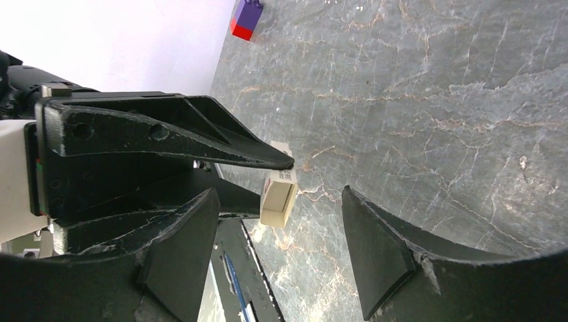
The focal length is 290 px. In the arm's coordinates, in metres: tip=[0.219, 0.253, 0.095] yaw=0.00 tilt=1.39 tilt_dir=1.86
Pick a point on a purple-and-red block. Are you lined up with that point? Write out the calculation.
Purple-and-red block: at (239, 31)
Spot straight below the gripper: (392, 211)
Offset right in the image ≈ -0.237 m
Offset up in the image ≈ 0.337 m
Image right, in the arm's axes = (cos(yaw), sin(yaw)) = (cos(0.00), sin(0.00)) = (1.000, 0.000)
Image up, in the arm's axes = (-sin(yaw), cos(yaw)) = (0.000, 1.000)
Move = offset right * image right + offset up * image up = -0.237 * (1.000, 0.000) + 0.337 * (0.000, 1.000) = (-0.237, 0.337) m
New position = tip + move = (0.219, 0.253) + (-0.237, 0.337) = (-0.018, 0.590) m
Distance to move = sqrt((-0.237)^2 + 0.337^2) = 0.412 m
Lined up (within 0.02 m)? 0.412 >= 0.02, so no
